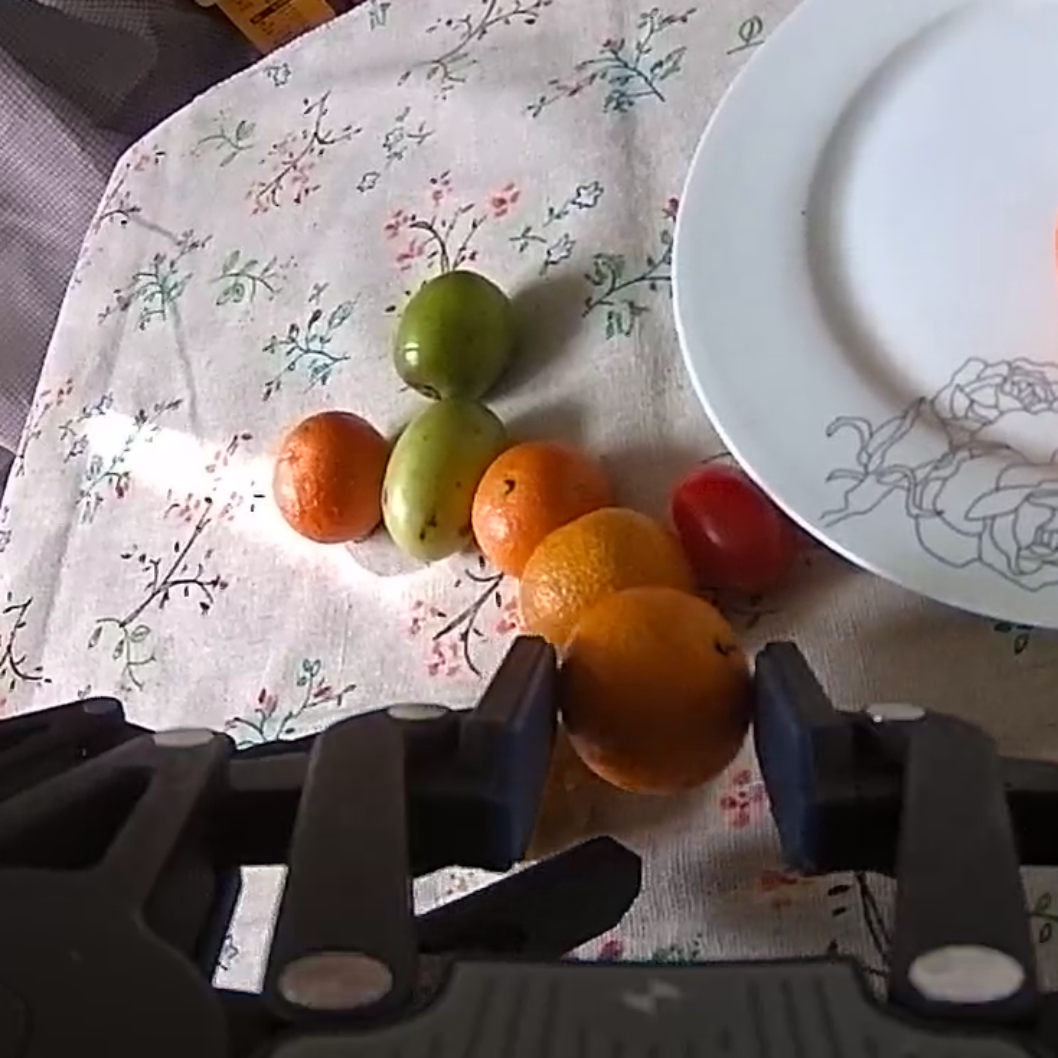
- how long is the thing, the tomato at pixel [735, 529]
I need it in meters.
- 0.029 m
- Teleop here, how wide is the tomato at pixel [735, 529] so I can set the jaws (meters)?
- 0.020 m
- dist the tangerine at pixel [658, 705] to the tomato at pixel [735, 529] (meters)?
- 0.066 m
- the tomato at pixel [735, 529] vs the white plate at pixel [879, 193], which is further away
- the white plate
